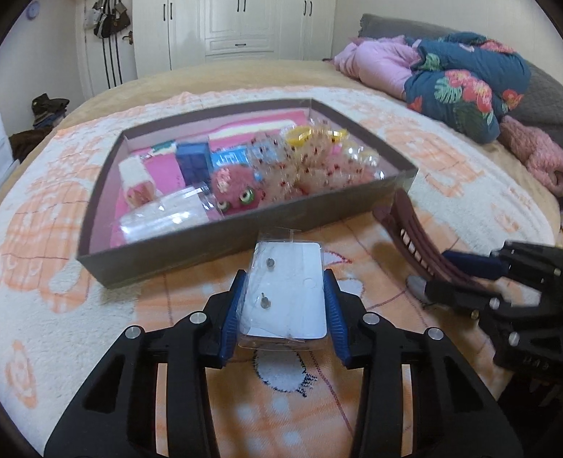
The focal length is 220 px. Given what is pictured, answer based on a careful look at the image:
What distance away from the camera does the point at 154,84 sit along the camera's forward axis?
683 millimetres

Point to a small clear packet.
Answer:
(287,292)

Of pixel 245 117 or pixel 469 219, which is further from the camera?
pixel 245 117

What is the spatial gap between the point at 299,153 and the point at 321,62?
68.65 inches

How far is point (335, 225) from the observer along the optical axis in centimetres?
17.9

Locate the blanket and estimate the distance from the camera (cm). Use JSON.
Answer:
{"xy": [102, 310], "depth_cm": 10.9}

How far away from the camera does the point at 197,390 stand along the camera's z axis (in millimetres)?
46

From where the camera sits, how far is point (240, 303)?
9.8 cm

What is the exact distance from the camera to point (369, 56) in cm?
63.7

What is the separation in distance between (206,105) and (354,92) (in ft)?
1.473

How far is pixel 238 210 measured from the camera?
0.180 m

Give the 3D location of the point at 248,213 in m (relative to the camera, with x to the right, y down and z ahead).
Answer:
(-0.020, -0.009, 0.132)

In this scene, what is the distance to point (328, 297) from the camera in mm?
98

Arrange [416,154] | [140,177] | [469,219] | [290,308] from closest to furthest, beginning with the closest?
[290,308] < [140,177] < [469,219] < [416,154]

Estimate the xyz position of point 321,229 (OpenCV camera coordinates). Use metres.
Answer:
(0.032, 0.001, 0.175)

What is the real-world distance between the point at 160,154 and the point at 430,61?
82.4cm

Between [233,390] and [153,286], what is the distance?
85mm

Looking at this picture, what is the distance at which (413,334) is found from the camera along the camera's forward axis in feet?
0.224

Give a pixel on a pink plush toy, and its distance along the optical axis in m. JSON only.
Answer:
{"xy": [235, 189], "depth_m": 0.168}

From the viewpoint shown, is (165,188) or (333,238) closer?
(333,238)
